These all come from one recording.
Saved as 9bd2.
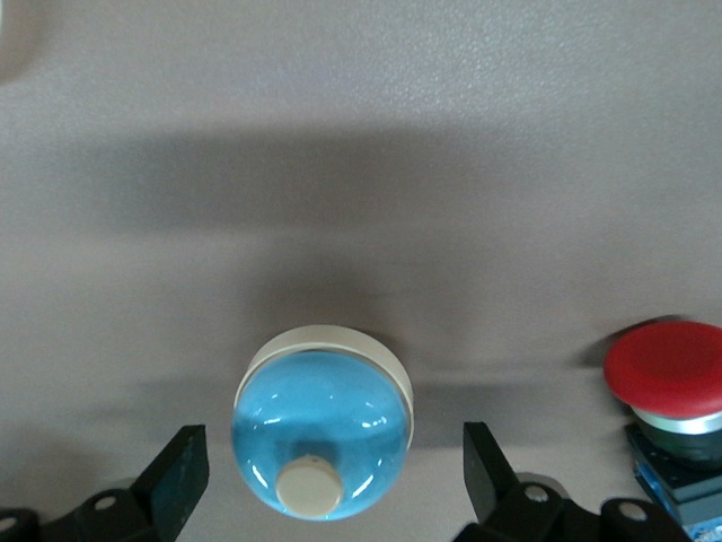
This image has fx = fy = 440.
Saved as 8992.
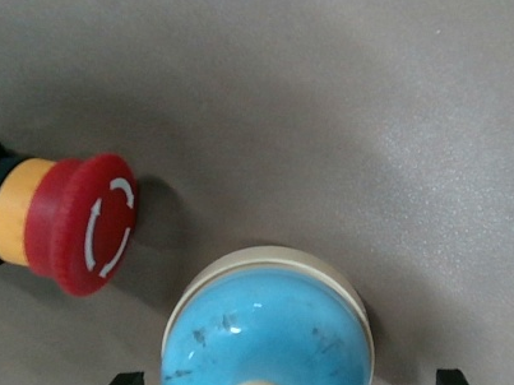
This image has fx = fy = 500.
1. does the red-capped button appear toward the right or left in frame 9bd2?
right
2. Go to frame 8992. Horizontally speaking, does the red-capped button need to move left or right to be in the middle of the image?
right
